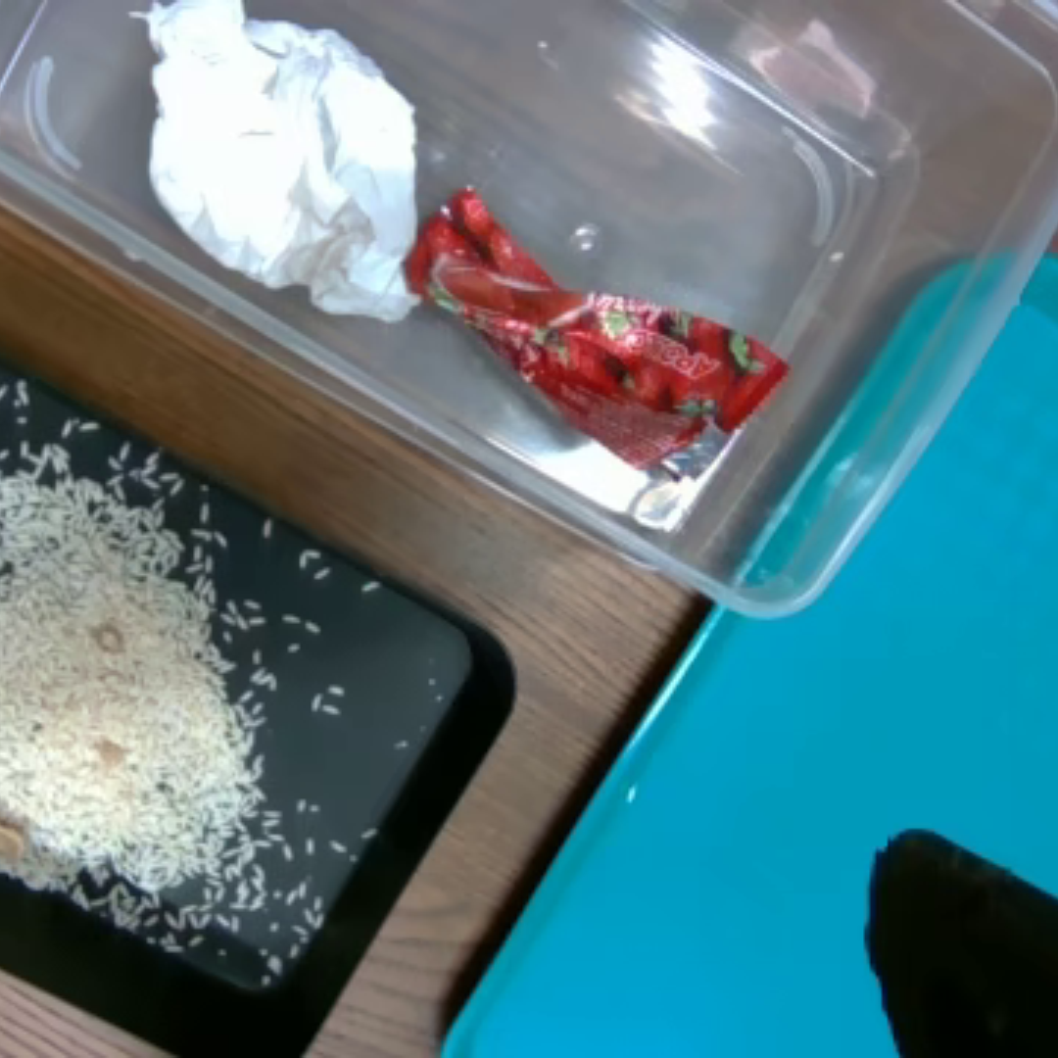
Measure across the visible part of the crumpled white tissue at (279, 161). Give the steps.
Physical size ≈ 8.5 cm
Edges: (150, 163), (415, 159)
Size in pixels = √((415 - 150)² + (163 - 159)²) = 265 px
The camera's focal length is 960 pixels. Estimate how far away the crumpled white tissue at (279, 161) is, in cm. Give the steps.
Depth = focal length · physical size / size in pixels = 960 · 8.5 / 265 = 30.8 cm
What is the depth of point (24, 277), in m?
0.34
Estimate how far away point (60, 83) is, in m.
0.33
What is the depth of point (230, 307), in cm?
32.3
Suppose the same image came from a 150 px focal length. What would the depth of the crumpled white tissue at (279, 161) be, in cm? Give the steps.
Depth = focal length · physical size / size in pixels = 150 · 8.5 / 265 = 4.8 cm
